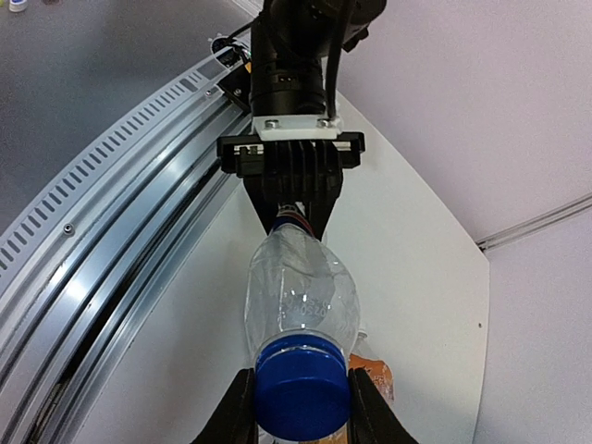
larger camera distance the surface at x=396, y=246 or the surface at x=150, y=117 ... the surface at x=396, y=246
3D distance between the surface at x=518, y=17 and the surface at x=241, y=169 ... 62 cm
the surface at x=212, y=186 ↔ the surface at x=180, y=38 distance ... 28 cm
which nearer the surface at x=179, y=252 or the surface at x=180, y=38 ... the surface at x=179, y=252
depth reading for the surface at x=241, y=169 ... 20 cm
